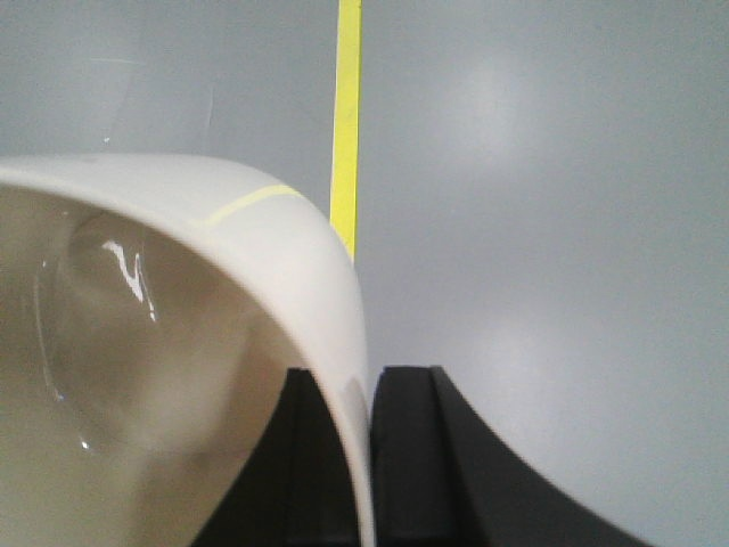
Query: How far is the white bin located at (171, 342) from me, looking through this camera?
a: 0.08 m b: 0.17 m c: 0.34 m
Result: b
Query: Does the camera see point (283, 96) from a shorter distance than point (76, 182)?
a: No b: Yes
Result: a
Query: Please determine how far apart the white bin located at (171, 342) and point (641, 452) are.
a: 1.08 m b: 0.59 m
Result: a
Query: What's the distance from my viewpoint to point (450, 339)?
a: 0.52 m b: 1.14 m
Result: b
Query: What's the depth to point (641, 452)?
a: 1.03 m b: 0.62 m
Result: a
